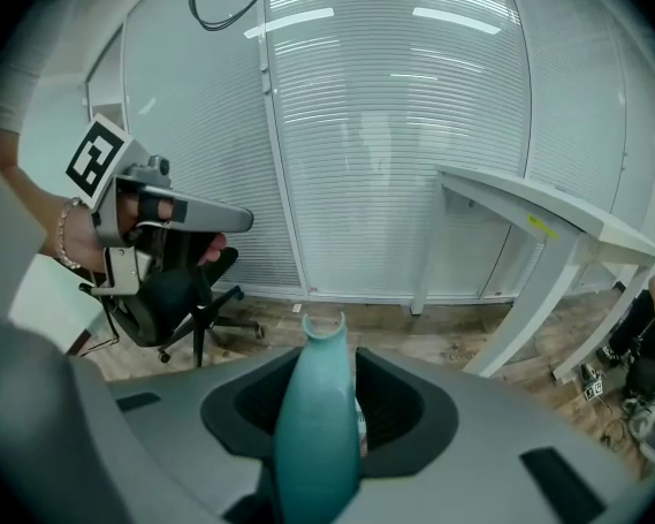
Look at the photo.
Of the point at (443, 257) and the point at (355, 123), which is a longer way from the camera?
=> The point at (443, 257)
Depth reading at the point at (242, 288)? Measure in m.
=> 1.164 m
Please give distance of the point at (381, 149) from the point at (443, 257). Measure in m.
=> 0.590 m
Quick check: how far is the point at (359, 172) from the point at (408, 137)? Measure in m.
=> 0.235 m
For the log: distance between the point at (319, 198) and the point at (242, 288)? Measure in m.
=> 0.847 m
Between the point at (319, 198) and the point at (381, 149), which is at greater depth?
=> The point at (319, 198)
